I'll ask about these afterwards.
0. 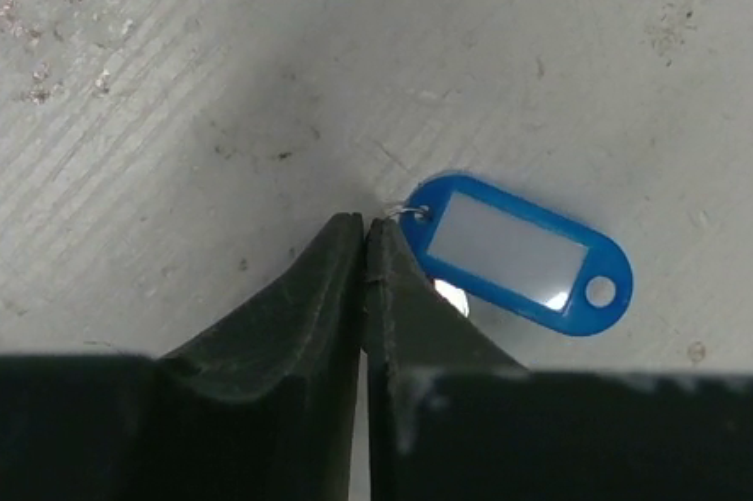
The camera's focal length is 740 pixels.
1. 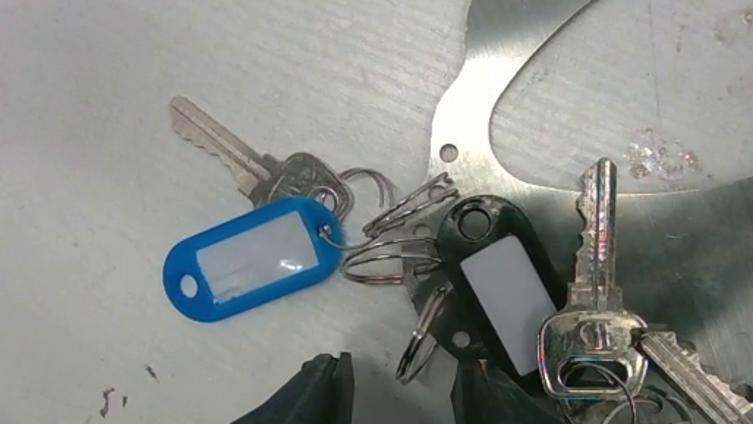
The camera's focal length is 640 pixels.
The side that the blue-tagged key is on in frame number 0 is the right.
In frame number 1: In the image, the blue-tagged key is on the left.
